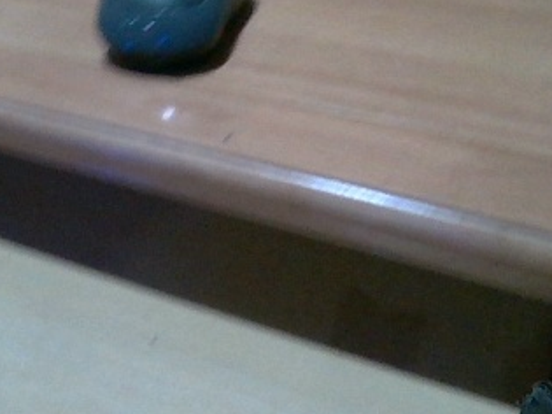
the spot at (372,190) z distance from camera (centimetres) ... 25.3
the spot at (153,79) depth (from camera) (centimetres) ... 30.3
farther from camera (the spot at (318,125) vs the spot at (409,49)) ... spot at (409,49)
camera-nearest of the spot at (542,285) and the spot at (56,81) ... spot at (542,285)
the spot at (216,86) depth (centimetres) ... 30.1
the spot at (372,190) distance from the spot at (542,285) (centimetres) ... 6.2
